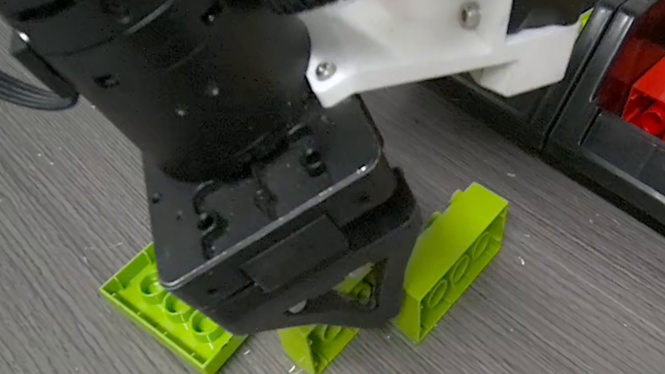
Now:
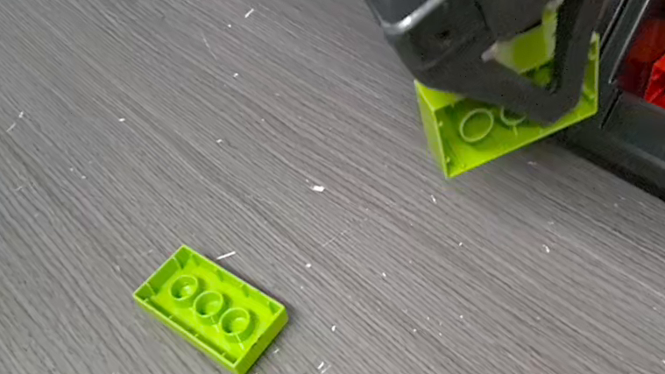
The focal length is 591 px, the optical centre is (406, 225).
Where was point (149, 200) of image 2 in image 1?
[120, 191]
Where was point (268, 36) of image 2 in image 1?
hidden
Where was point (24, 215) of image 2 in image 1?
out of view
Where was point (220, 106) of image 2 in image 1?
hidden
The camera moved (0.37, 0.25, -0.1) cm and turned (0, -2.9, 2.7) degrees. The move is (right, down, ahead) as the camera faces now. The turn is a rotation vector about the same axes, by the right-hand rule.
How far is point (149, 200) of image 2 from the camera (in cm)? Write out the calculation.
In image 1: (120, 191)
Lens distortion: small
Without the rotation = (120, 191) rotated by (0, 2.9, -2.7) degrees = (155, 204)
Disparity in x = 155 - 149 = 6 px, too small to triangulate
Depth by eye ≈ 31.7 cm
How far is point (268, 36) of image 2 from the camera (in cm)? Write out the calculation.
In image 1: hidden, so can't triangulate
Depth by eye ≈ 40.4 cm
